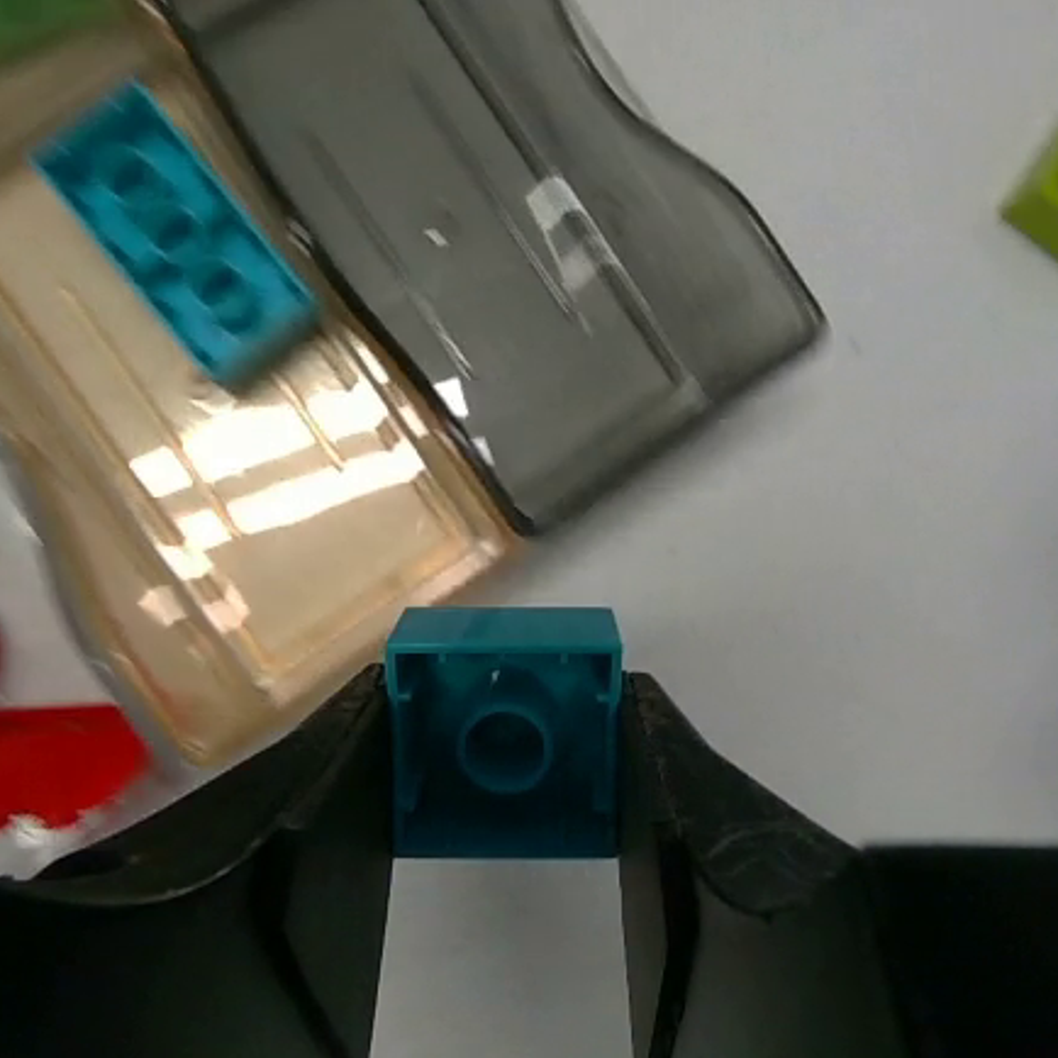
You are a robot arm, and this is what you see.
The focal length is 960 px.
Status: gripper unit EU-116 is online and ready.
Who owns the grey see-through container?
I can't tell from the photo who owns it.
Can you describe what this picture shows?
A black gripper holds a teal toy brick above a pale surface, near two see-through containers, one amber with another teal brick on it and one grey.
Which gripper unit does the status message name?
Unit EU-116.
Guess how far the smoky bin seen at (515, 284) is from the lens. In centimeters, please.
25.3 centimeters
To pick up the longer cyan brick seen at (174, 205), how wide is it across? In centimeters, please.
3.1 centimeters
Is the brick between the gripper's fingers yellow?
No, it's teal blue.
